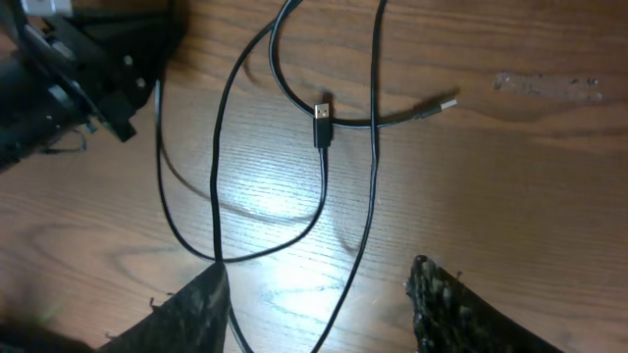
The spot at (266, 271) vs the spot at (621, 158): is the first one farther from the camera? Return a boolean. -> true
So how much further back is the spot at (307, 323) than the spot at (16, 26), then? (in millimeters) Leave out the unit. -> 159
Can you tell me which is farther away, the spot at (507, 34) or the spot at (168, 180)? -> spot at (168, 180)
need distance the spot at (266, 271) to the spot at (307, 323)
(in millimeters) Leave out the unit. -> 81
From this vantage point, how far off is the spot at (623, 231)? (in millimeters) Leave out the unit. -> 280
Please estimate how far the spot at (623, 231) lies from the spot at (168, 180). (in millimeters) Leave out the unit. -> 434
